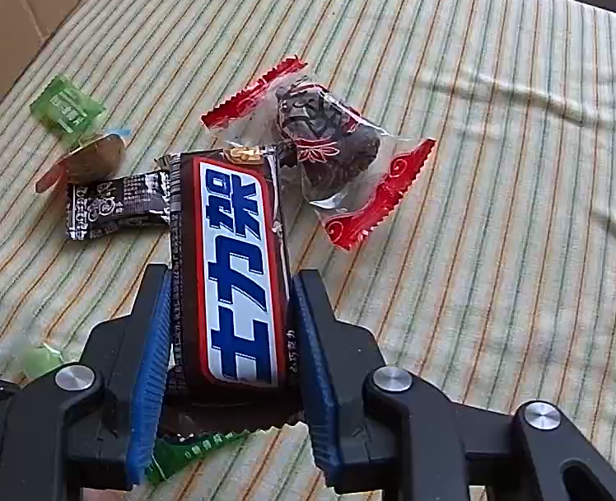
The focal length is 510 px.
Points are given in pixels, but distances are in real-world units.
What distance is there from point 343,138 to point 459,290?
2.83 inches

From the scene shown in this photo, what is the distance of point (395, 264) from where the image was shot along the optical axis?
0.191 meters

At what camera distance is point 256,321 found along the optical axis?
112mm

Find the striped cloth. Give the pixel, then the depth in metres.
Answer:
(552, 210), 0.198 metres

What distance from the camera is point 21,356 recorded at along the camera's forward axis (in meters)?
0.173

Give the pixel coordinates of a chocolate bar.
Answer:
[236,276]

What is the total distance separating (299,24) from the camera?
246 mm

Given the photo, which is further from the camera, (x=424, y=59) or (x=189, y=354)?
(x=424, y=59)

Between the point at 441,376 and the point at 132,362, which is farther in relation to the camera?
the point at 441,376

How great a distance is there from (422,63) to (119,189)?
0.506ft

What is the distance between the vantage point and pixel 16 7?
0.689ft

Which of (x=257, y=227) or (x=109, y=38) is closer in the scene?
(x=257, y=227)

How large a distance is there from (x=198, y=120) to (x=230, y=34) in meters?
0.059

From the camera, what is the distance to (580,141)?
0.210m

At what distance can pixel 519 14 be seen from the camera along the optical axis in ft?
0.803

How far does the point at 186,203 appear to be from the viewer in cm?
11.9

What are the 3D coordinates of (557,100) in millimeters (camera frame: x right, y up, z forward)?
(124, 66, 218)

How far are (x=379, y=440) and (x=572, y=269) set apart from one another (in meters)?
0.146

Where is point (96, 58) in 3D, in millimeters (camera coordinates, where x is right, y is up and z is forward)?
(-113, 101, 241)
